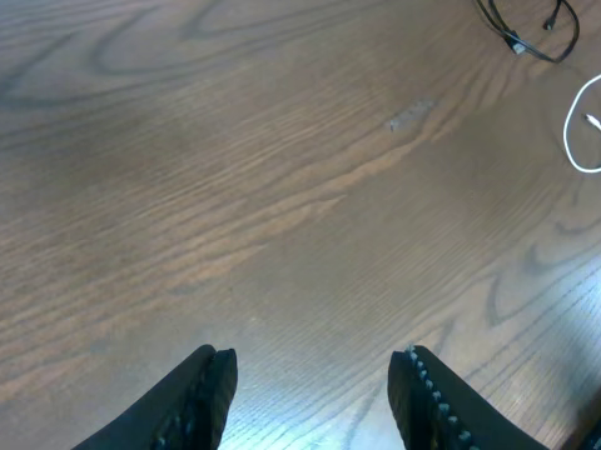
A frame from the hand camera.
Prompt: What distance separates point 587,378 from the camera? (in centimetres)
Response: 48.0 centimetres

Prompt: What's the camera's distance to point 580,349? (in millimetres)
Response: 488 millimetres

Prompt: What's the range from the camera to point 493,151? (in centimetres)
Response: 52.8 centimetres

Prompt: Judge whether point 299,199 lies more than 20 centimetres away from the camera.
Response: yes

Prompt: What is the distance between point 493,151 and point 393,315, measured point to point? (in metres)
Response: 0.267 metres

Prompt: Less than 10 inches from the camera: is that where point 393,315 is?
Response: no

